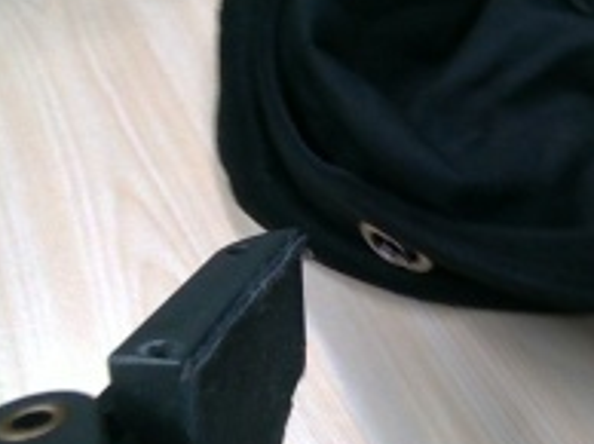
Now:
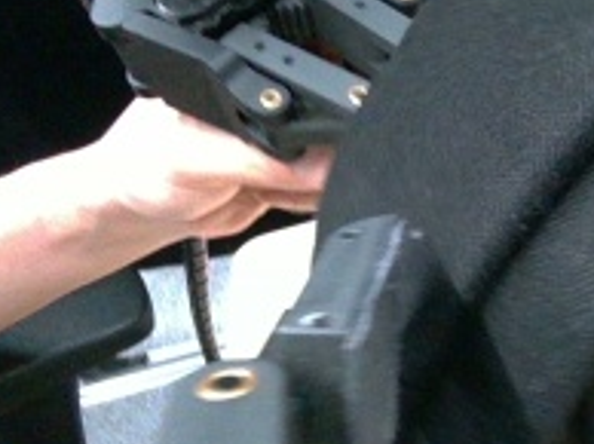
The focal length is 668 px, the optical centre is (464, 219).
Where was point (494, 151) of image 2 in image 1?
moved
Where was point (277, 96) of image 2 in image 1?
out of view
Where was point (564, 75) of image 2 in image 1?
moved
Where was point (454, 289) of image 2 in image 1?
moved
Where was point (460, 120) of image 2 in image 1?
moved
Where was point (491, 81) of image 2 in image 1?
moved
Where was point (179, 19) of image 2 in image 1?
out of view
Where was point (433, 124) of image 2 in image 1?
moved
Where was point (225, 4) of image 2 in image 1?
out of view
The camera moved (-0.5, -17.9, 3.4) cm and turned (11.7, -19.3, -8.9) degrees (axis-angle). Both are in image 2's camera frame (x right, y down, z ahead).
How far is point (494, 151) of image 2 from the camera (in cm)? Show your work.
Match in image 1: it moved, so can't triangulate
Estimated depth: about 11.0 cm
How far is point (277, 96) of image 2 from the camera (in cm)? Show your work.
Match in image 1: out of view, so can't triangulate
Estimated depth: about 18.1 cm
